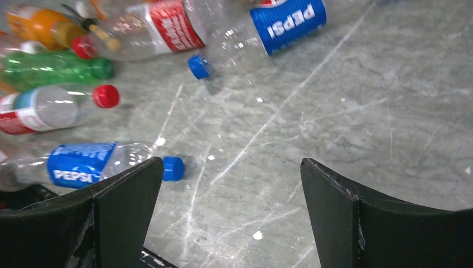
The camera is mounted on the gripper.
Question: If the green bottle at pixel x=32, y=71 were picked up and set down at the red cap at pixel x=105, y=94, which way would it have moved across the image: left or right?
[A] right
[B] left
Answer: A

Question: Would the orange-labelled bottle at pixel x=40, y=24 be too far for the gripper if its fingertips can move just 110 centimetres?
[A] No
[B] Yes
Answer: A

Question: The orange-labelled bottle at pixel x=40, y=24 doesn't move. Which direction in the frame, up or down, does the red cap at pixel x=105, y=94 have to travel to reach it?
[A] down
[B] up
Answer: B

